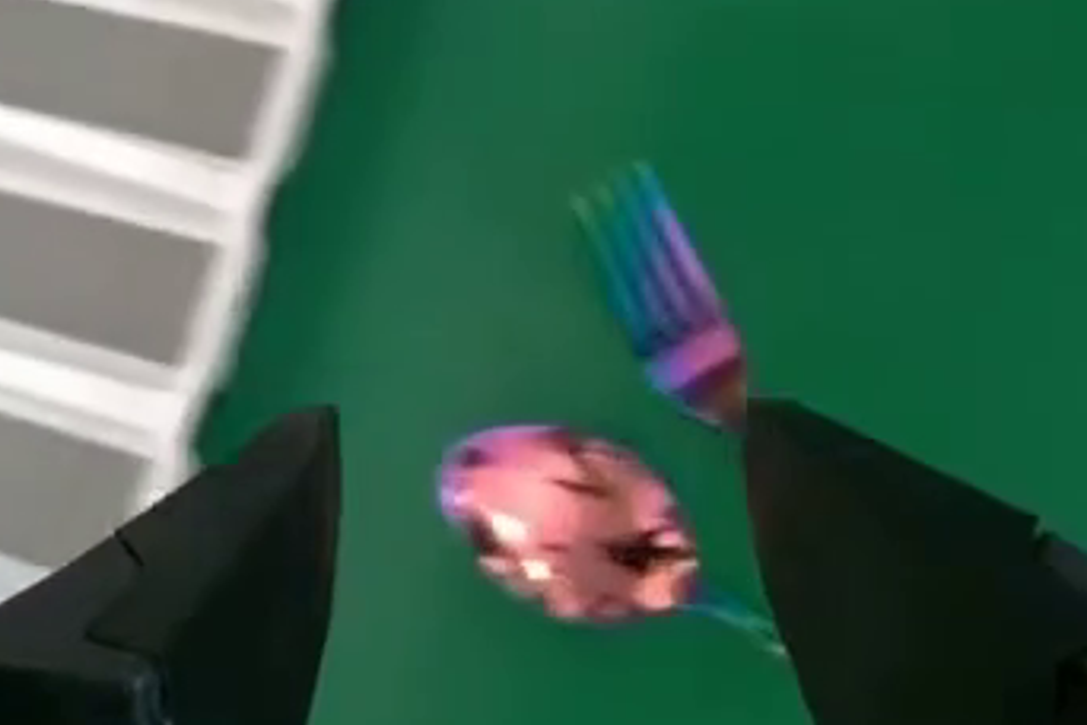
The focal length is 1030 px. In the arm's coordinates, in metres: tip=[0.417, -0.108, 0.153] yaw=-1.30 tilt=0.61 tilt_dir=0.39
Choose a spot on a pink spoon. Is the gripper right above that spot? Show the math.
Pink spoon: at (570, 523)
Where the gripper would land: (544, 517)
Gap right in the image ≈ 0.007 m
Gap up in the image ≈ -0.002 m
Image right, in the arm's axes = (cos(yaw), sin(yaw)) = (cos(-1.30), sin(-1.30)) = (0.267, -0.964)
Image up, in the arm's axes = (-sin(yaw), cos(yaw)) = (0.964, 0.267)
Move = gap right * image right + gap up * image up = 0.007 * (0.267, -0.964) + (-0.002) * (0.964, 0.267) = (0.000, -0.007) m
New position = tip + move = (0.417, -0.108) + (0.000, -0.007) = (0.417, -0.115) m
Length of the move = sqrt(0.000^2 + (-0.007)^2) = 0.007 m
Lined up (within 0.02 m)? 0.007 < 0.02, so yes
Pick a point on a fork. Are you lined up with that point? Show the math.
Fork: at (659, 290)
Where the gripper would land: (544, 517)
Gap right in the image ≈ 0.032 m
Gap up in the image ≈ 0.060 m
Image right, in the arm's axes = (cos(yaw), sin(yaw)) = (cos(-1.30), sin(-1.30)) = (0.267, -0.964)
Image up, in the arm's axes = (-sin(yaw), cos(yaw)) = (0.964, 0.267)
Move = gap right * image right + gap up * image up = 0.032 * (0.267, -0.964) + 0.060 * (0.964, 0.267) = (0.066, -0.015) m
New position = tip + move = (0.417, -0.108) + (0.066, -0.015) = (0.483, -0.123) m
Length of the move = sqrt(0.066^2 + (-0.015)^2) = 0.068 m
Lined up (within 0.02 m)? 0.068 >= 0.02, so no
